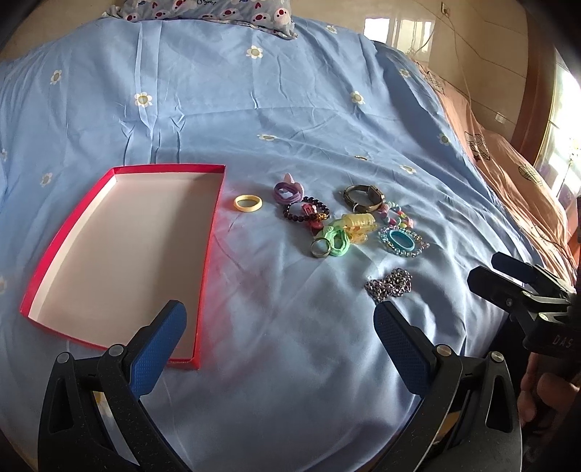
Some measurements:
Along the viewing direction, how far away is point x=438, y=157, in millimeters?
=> about 539 millimeters
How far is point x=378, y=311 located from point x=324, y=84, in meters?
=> about 0.648 meters
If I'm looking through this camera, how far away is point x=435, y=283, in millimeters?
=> about 202 millimeters
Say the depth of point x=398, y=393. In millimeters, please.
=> about 127 millimeters
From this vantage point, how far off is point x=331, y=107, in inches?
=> about 21.3 inches
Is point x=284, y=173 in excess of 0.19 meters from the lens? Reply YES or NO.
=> YES
